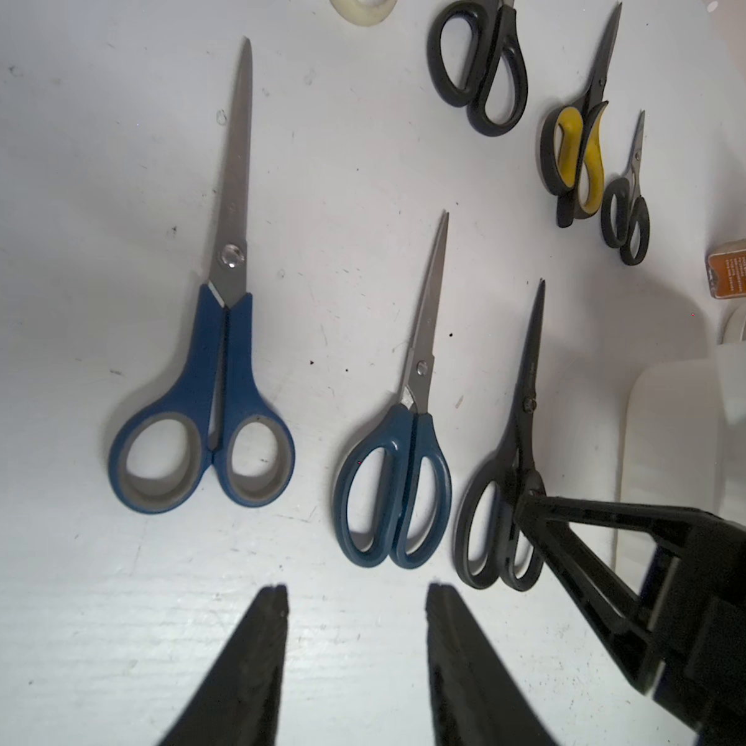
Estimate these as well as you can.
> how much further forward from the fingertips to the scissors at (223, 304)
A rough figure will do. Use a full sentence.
In the gripper's forward direction, the gap from the tips to the scissors at (223, 304) measures 0.09 m.
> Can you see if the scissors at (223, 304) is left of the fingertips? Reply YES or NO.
YES
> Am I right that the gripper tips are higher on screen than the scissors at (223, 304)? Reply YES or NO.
NO.
